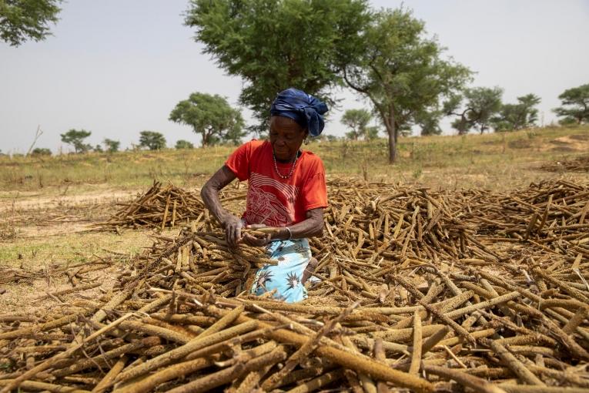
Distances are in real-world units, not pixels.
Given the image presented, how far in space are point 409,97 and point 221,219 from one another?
18.5m

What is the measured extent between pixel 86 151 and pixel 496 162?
87.0 ft

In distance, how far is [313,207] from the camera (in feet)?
8.69

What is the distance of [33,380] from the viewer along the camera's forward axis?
57.6 inches

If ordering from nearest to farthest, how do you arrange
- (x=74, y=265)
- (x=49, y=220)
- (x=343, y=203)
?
1. (x=74, y=265)
2. (x=343, y=203)
3. (x=49, y=220)

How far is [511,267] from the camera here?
239cm

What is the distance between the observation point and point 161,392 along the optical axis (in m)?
1.31

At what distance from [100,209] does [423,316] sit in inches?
282

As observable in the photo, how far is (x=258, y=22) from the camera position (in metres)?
14.1

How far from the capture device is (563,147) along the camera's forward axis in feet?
65.8

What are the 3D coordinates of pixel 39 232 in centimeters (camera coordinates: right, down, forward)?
(-399, 56, 564)

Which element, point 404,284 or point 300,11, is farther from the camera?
point 300,11

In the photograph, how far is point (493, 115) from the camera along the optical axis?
50.1m

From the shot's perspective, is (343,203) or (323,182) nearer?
(323,182)

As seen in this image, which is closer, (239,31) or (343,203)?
(343,203)

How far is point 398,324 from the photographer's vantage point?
5.61ft

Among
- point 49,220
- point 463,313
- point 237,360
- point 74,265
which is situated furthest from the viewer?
point 49,220

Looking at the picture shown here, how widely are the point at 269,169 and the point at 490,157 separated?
711 inches

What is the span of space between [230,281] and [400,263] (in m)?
1.84

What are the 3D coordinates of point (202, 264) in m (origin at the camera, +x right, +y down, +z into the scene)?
(-0.72, 0.53, 2.80)

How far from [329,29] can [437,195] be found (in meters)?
11.8

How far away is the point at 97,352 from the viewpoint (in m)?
1.57

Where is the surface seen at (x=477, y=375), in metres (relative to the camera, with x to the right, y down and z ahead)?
(0.73, 0.71, 1.42)
